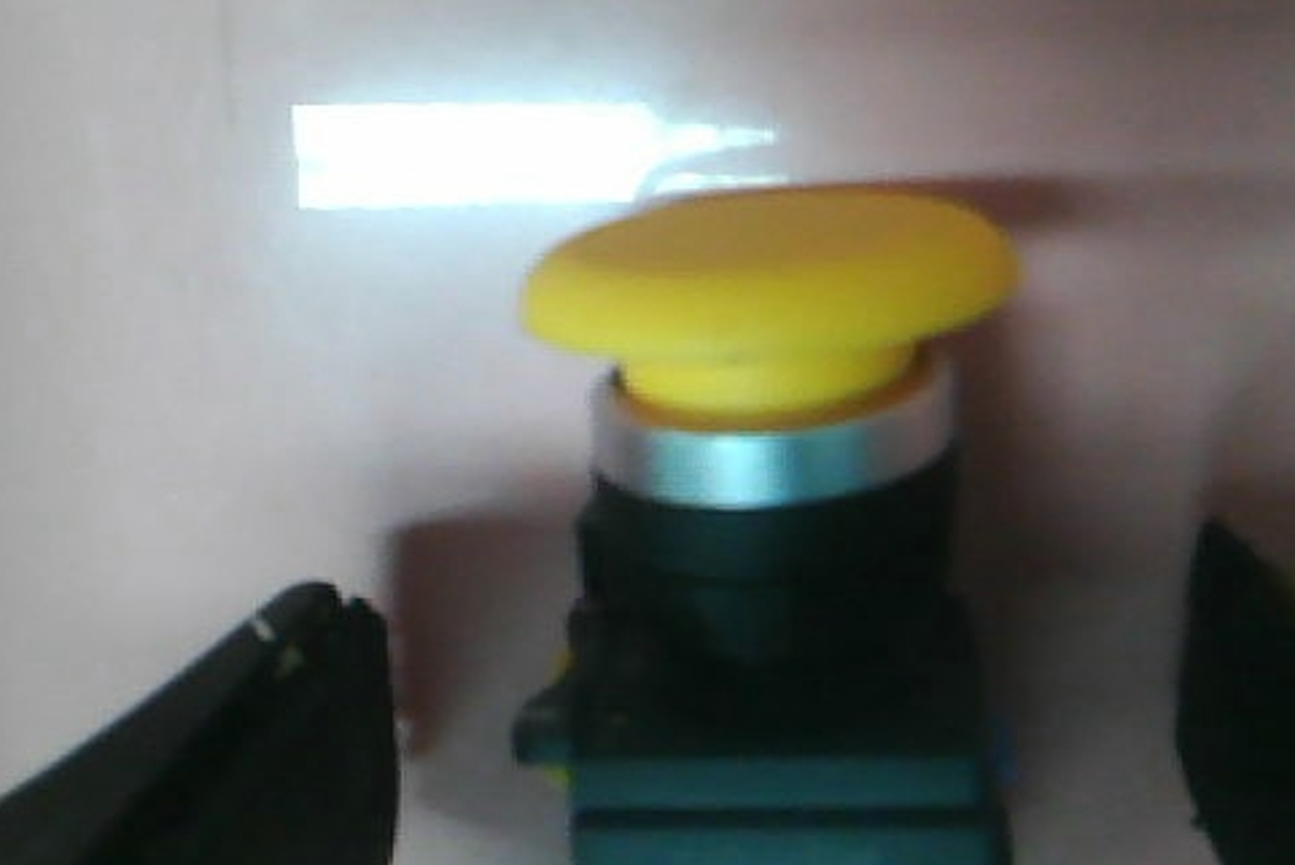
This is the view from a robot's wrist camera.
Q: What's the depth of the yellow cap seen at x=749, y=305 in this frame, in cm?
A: 9.1 centimeters
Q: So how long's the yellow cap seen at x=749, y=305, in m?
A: 0.036 meters
